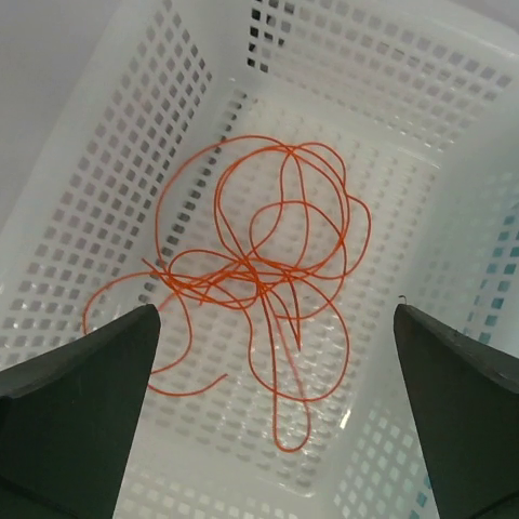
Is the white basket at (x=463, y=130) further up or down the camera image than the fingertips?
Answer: up
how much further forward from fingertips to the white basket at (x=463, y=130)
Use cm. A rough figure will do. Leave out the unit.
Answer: 18
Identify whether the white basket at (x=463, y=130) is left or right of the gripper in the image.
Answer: right
